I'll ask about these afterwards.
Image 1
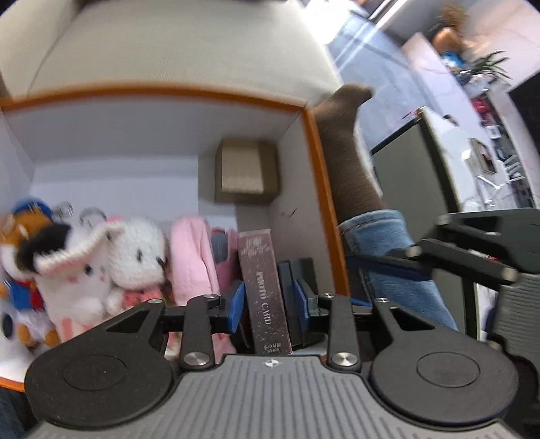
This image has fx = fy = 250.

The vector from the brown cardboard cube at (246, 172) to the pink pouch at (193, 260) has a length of 103 mm.
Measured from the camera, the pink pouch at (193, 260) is 148 mm away.
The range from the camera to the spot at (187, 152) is 227 mm.
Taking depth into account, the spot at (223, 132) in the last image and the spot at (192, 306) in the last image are 163 mm apart.
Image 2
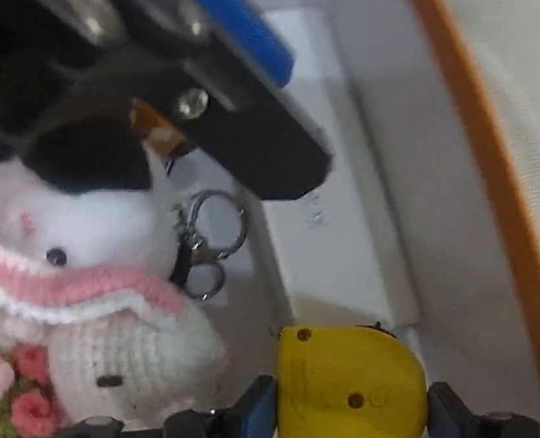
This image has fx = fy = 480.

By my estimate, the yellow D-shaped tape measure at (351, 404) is 116 mm from the camera.
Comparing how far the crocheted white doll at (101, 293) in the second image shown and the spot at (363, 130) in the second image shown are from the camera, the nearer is the crocheted white doll at (101, 293) in the second image shown.
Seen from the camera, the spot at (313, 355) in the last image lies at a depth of 123 mm.
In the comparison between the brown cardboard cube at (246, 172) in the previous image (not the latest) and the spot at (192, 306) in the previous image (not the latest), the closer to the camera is the spot at (192, 306) in the previous image (not the latest).
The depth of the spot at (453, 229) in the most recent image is 154 mm.
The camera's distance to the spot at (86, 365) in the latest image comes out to 130 mm.
